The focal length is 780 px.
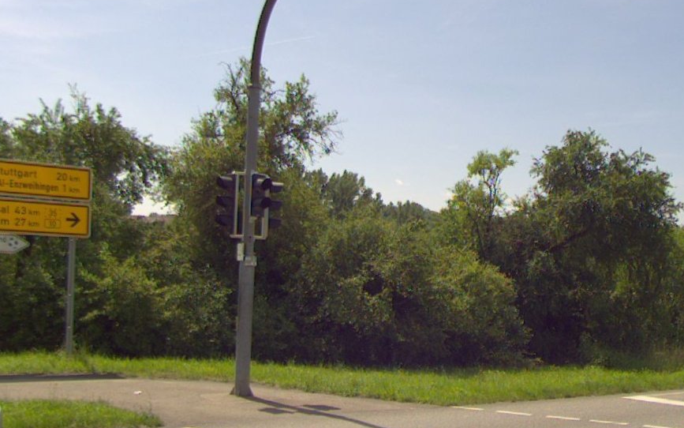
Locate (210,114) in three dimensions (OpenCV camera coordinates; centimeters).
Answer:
(-354, -255, 2195)

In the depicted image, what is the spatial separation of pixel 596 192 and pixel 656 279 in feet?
19.1

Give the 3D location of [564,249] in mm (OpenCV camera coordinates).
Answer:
(8104, 1212, 27637)

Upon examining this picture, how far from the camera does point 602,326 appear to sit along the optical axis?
2511 cm

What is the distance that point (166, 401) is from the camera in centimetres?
1054

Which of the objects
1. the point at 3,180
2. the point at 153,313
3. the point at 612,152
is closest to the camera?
the point at 3,180

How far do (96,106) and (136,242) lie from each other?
395cm

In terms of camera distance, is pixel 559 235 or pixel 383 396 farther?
pixel 559 235

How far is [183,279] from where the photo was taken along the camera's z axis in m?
20.8

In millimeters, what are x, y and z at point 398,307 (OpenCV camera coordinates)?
(1618, 2535, 21852)

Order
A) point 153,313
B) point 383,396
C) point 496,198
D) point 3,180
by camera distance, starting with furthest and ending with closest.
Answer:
point 496,198, point 153,313, point 3,180, point 383,396

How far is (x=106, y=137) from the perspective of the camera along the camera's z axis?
63.6 ft

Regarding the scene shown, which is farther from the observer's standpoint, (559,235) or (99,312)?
(559,235)

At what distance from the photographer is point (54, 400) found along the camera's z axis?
220 inches

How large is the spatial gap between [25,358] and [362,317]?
13.5m

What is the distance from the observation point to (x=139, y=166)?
20826mm

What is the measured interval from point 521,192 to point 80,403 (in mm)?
23468

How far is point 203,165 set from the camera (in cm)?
2121

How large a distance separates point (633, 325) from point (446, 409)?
17.3m

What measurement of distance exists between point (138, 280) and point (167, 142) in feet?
20.1

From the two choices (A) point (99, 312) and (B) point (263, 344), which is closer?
(A) point (99, 312)

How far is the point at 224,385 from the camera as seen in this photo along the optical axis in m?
12.3

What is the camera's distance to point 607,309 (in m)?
24.6
